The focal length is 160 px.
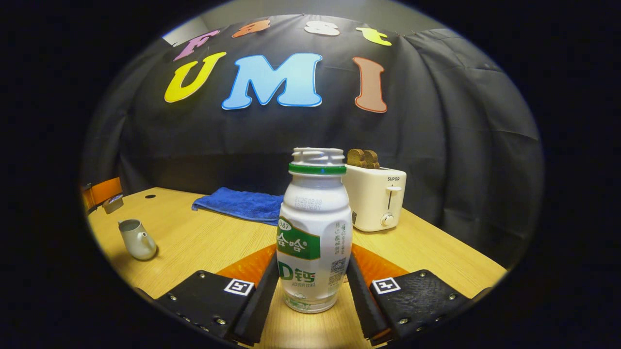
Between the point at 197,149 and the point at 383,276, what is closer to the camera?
the point at 383,276

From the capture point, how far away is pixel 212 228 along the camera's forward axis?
0.994 feet

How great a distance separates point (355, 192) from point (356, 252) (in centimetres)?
25.1

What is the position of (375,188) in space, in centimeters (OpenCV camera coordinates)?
(13.7, 2.4, 31.0)

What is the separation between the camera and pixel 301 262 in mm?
92

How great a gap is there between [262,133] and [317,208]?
1.514 feet

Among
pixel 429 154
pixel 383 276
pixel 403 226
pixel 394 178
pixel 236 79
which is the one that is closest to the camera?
pixel 383 276

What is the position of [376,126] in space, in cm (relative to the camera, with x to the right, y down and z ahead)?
(24.1, -22.0, 51.2)

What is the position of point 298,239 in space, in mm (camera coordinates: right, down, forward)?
(-8, 44, 90)

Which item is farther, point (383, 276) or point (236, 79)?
point (236, 79)

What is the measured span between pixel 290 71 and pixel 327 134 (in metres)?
0.31

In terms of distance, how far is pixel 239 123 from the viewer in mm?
461

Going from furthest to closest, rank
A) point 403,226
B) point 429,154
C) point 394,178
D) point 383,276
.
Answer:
point 429,154, point 403,226, point 394,178, point 383,276

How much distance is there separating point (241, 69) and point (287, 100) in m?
0.27

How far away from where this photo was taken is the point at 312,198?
9.1 cm

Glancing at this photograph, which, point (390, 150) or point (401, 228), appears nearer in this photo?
point (401, 228)

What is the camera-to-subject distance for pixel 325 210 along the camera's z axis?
0.294ft

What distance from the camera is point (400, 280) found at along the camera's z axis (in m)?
0.06

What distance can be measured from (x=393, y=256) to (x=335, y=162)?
0.28 meters

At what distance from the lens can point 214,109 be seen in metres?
0.44

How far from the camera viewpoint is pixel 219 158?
48.6 cm

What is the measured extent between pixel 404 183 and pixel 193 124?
0.74 meters

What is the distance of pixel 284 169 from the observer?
20.20 inches
